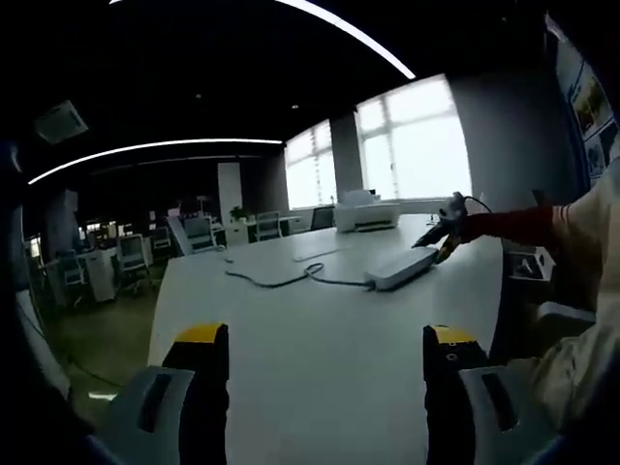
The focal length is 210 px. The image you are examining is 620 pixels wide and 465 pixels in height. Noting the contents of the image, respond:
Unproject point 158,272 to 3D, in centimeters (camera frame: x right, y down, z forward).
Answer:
(-347.6, 83.1, 321.1)

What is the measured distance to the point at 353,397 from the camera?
140 millimetres

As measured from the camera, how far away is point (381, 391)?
0.142 m

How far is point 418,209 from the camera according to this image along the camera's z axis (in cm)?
259.2

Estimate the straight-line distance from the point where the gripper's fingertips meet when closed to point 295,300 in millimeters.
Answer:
267

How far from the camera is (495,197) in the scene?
1788 millimetres

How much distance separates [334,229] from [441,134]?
82.97 inches

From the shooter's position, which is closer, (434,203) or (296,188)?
(434,203)

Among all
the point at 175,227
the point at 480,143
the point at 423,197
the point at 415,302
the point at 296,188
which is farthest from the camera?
the point at 296,188

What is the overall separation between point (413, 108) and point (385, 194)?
1454 millimetres

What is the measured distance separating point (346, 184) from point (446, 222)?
10.405ft

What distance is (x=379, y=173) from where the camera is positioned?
305.5cm

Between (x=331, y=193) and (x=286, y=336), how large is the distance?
3.821 meters

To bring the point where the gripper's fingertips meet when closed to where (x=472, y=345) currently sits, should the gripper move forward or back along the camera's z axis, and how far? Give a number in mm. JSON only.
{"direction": "back", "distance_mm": 58}

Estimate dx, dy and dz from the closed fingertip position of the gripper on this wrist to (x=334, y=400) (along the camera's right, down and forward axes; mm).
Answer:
(14, 102, 15)

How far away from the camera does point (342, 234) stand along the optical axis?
1196 mm

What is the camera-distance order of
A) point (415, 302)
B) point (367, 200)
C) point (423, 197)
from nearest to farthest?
point (415, 302) → point (367, 200) → point (423, 197)

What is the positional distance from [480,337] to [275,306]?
33.9cm

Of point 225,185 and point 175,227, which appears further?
point 225,185

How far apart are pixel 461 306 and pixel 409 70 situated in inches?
108.02

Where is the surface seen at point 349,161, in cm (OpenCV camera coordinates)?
(46.8, -126.6, 340.1)

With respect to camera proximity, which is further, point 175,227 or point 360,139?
point 360,139

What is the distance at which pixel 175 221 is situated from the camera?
4.088 feet

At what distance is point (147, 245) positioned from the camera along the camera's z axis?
143.12 inches

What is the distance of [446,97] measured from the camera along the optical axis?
1950 millimetres

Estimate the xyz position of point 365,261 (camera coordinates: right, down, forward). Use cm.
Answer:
(13.0, 8.3, 60.3)

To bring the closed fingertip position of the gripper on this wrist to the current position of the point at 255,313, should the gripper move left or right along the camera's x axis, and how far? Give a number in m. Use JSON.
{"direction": "left", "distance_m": 0.117}
